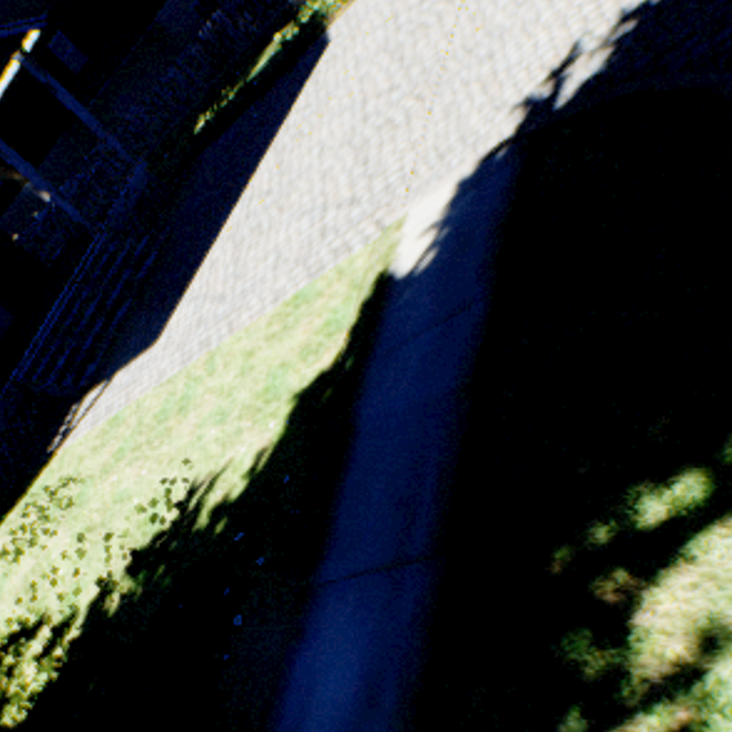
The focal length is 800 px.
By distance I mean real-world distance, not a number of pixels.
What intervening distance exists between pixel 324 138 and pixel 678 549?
10109 mm

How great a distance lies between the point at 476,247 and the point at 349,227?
9.63ft

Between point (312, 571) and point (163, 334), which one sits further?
point (163, 334)

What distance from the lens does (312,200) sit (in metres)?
11.2

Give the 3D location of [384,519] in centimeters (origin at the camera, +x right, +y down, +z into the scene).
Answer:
(9, 102, 522)

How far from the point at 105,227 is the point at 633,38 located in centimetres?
1241

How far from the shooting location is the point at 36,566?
32.3 ft

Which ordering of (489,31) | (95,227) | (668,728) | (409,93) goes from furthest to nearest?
(95,227), (409,93), (489,31), (668,728)

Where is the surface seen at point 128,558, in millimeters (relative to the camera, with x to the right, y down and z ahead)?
(-2520, 2033, 7906)

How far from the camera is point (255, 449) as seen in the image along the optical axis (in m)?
7.49

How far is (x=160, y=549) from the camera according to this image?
24.4 ft

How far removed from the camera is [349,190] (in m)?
10.3

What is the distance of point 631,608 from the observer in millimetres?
3603

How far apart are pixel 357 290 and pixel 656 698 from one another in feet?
18.1

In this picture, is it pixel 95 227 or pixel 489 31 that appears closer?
pixel 489 31

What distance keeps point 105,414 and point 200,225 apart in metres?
4.84

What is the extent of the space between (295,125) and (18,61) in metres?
7.30

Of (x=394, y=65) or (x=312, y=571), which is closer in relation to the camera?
(x=312, y=571)

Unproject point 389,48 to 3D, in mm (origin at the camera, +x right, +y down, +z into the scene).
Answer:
(167, -4600, 13167)

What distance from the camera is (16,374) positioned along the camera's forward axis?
14.0m

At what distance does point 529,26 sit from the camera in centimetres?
927

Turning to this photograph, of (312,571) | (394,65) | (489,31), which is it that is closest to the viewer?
(312,571)

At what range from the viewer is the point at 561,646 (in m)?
3.68
